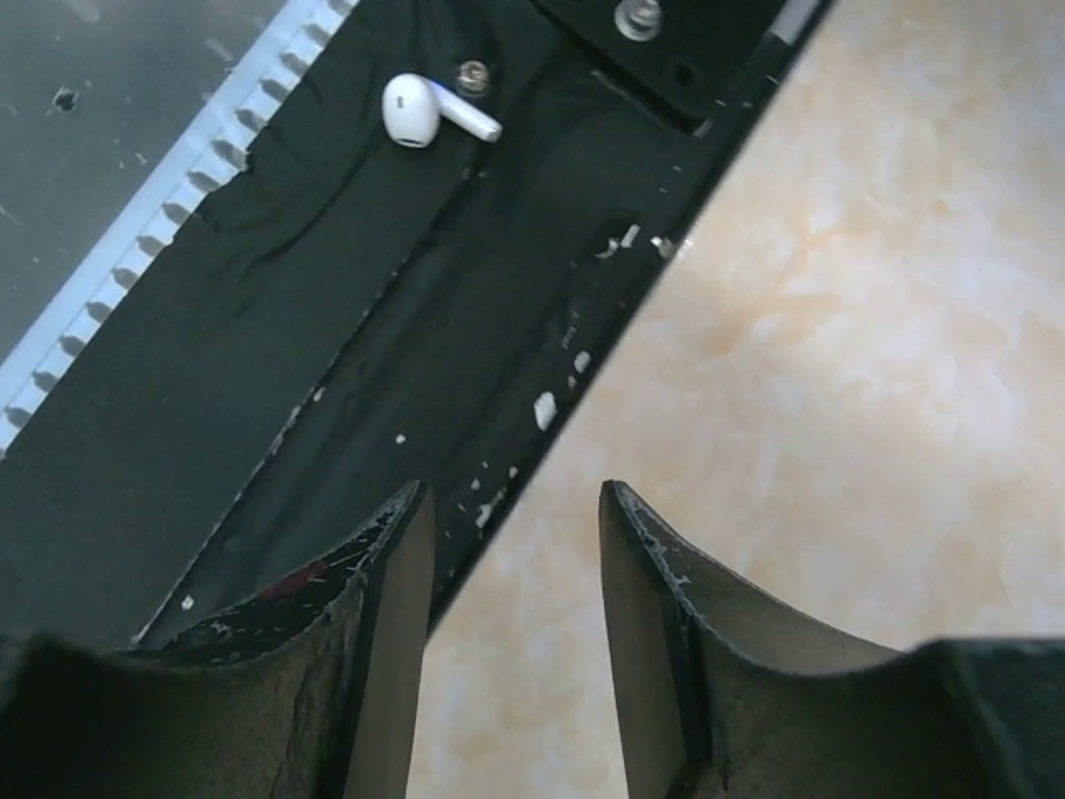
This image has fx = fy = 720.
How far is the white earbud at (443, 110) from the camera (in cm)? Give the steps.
Actual span ≈ 2.7 cm
Opposite edges: (383, 110), (480, 110)
Span in the image = 480 − 383 = 97 px
Depth = focal length × actual span ÷ span in the image = 720 × 2.7 ÷ 97 = 20.0 cm
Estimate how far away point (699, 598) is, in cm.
8.9
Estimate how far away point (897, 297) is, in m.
0.240
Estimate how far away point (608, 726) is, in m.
0.213
